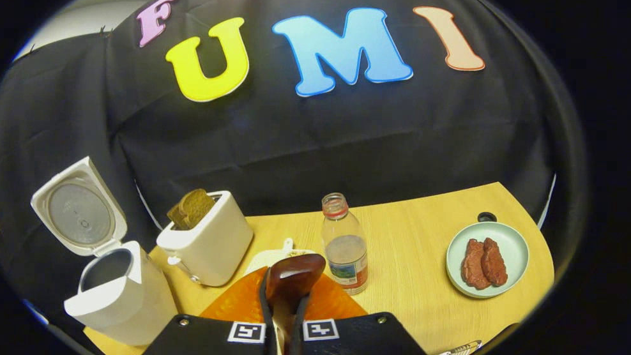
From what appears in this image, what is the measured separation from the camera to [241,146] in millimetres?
626

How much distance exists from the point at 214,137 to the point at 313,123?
33.1 centimetres

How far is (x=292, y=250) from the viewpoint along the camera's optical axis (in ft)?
1.491

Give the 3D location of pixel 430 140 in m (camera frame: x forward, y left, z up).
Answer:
(0.553, -0.357, 0.128)

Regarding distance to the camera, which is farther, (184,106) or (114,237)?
(184,106)

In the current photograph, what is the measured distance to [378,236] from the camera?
44.5 cm

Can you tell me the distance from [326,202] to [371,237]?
267 mm

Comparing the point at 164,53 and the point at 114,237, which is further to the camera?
the point at 164,53

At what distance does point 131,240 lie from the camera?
591 millimetres

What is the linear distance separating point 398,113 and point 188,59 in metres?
0.722

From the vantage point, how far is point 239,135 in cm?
61.1

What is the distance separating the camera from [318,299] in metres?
0.093

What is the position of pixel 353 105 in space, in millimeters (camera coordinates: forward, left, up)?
(550, -115, 233)

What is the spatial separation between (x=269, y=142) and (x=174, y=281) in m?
0.547

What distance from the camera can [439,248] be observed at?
0.353 metres

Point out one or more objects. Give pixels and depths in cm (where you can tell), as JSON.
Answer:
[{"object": "plate", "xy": [487, 258]}, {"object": "white holder", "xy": [207, 246], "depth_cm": 33.3}]

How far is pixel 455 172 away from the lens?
574mm

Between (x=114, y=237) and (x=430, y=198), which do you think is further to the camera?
(x=430, y=198)
